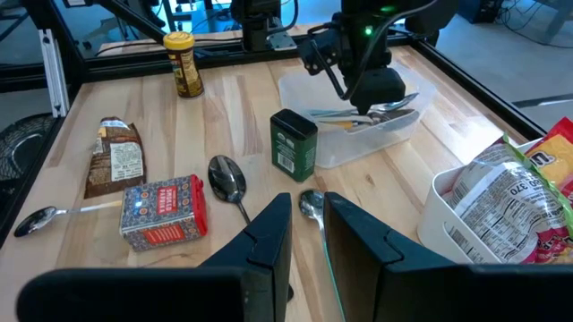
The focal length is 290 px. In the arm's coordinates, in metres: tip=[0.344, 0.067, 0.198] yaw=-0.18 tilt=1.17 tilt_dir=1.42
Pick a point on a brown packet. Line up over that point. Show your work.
Brown packet: at (118, 170)
Spot straight below the gripper: below the picture
Offset right in the picture ≈ -0.252 m
Offset up in the picture ≈ 0.209 m
Picture right, in the arm's axes = (cos(yaw), sin(yaw)) = (cos(-0.18), sin(-0.18)) = (0.984, -0.179)
Picture up, in the arm's axes = (-sin(yaw), cos(yaw)) = (0.179, 0.984)
Move = offset right · picture right + offset up · picture up = -0.252 · (0.984, -0.179) + 0.209 · (0.179, 0.984) = (-0.211, 0.251) m
Target = tip + move = (0.344, 0.067) + (-0.211, 0.251) = (0.133, 0.318) m
Distance to move = √((-0.211)² + 0.251²) = 0.328 m
Lined up to begin with (within 0.02 m)? 0.328 ≥ 0.02, so no
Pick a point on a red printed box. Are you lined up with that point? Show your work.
Red printed box: at (164, 216)
Spot straight below the gripper: below the picture
Offset right in the picture ≈ -0.147 m
Offset up in the picture ≈ 0.111 m
Picture right, in the arm's axes = (cos(yaw), sin(yaw)) = (cos(-0.18), sin(-0.18)) = (0.984, -0.179)
Picture up, in the arm's axes = (-sin(yaw), cos(yaw)) = (0.179, 0.984)
Move = offset right · picture right + offset up · picture up = -0.147 · (0.984, -0.179) + 0.111 · (0.179, 0.984) = (-0.125, 0.136) m
Target = tip + move = (0.344, 0.067) + (-0.125, 0.136) = (0.219, 0.203) m
Distance to move = √((-0.125)² + 0.136²) = 0.185 m
Lined up (within 0.02 m)? 0.185 ≥ 0.02, so no
